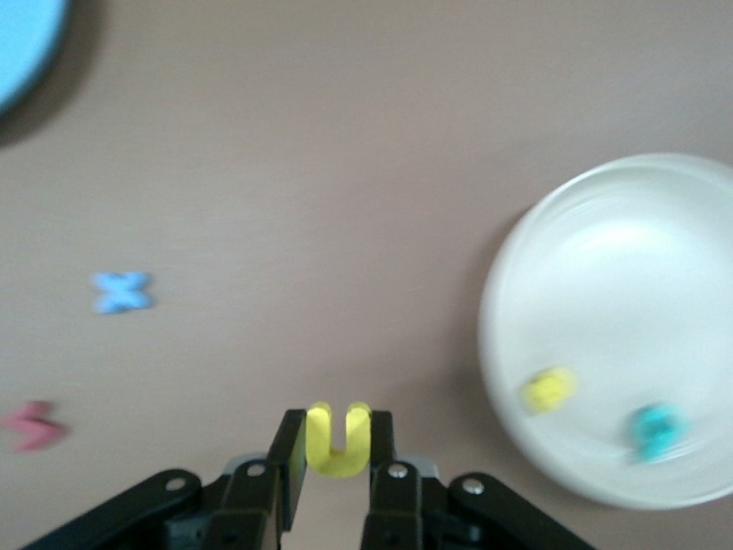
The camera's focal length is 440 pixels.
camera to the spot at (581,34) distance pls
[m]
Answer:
About 0.284 metres
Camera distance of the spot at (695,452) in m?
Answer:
About 0.265 metres
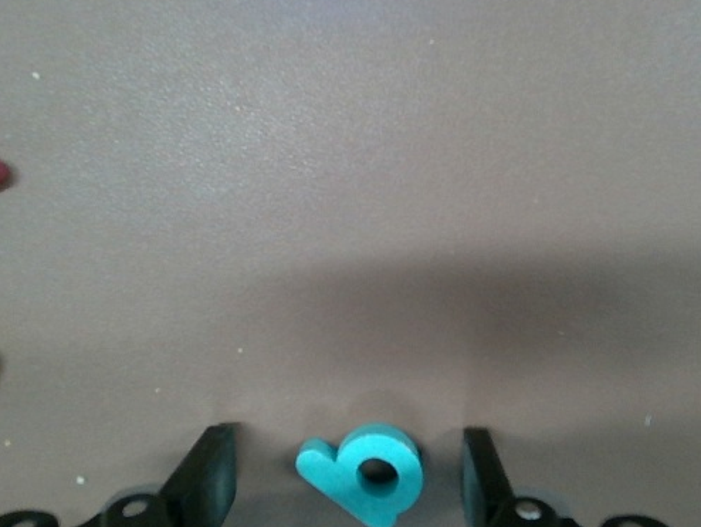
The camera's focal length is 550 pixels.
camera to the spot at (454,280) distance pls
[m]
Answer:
About 0.147 metres
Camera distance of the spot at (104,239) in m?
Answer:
About 0.155 metres
